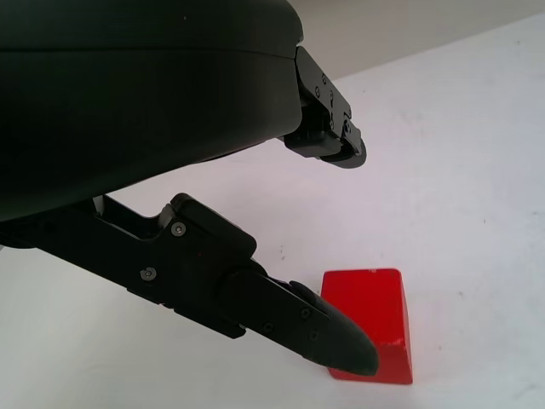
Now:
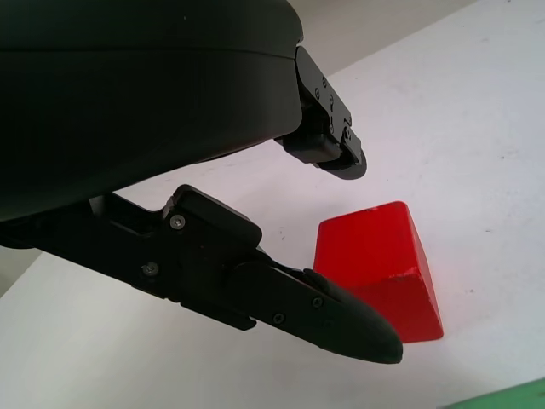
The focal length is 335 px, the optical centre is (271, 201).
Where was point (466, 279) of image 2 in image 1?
[437, 336]
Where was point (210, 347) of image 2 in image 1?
[213, 358]
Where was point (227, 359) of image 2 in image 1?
[229, 372]
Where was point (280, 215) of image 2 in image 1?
[282, 238]
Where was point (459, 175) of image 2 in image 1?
[445, 233]
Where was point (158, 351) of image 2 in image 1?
[165, 354]
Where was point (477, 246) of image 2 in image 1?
[450, 307]
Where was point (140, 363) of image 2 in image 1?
[147, 363]
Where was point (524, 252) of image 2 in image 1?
[487, 321]
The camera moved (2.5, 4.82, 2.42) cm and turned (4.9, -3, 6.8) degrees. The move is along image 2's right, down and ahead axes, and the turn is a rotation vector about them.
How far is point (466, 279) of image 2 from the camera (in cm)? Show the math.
Same point in image 1: (437, 336)
Lens distortion: small
With the camera's turn undone = (437, 336) rotated by (-4.9, 3, -6.8) degrees = (484, 352)
Disparity in y = 352 - 279 = 73 px
Pixels from centre = 352 - 201 = 151 px
Depth = (focal length * move down - pixels from centre * move ahead) / disparity = (335 * 4.82 - 151 * 2.42) / 73 = (1614.7 - 365.42) / 73 = 1249.28 / 73 = 17.1 cm
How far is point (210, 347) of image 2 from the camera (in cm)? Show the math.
Same point in image 1: (213, 358)
Lens distortion: small
With the camera's turn undone = (213, 358) rotated by (-4.9, 3, -6.8) degrees = (250, 398)
Disparity in y = 398 - 347 = 51 px
Pixels from centre = 398 - 201 = 197 px
Depth = (focal length * move down - pixels from centre * move ahead) / disparity = (335 * 4.82 - 197 * 2.42) / 51 = (1614.7 - 476.74) / 51 = 1137.96 / 51 = 22.3 cm
